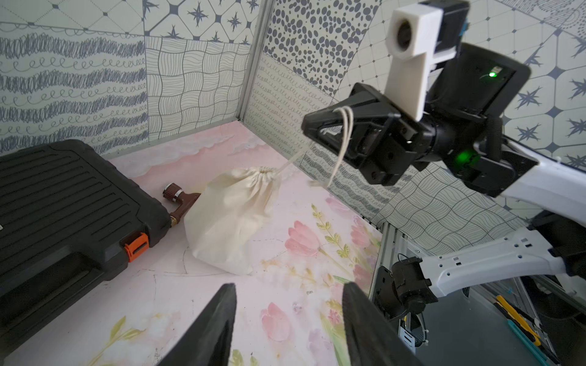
- What is the lateral distance, with direction, from the gripper tips to the black case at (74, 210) (centimeters)? A rough figure will do.
= left: 35
- Approach-axis distance from fingertips to the orange latch, please. I need it in centimeters. A rough figure will do. Digits only.
= 21
- Sideways adjustment for the orange latch (centimeters)? A rough figure will do.
= left: 27
- Robot self-check: advance 30 cm in gripper direction; still short of the black case?
= No
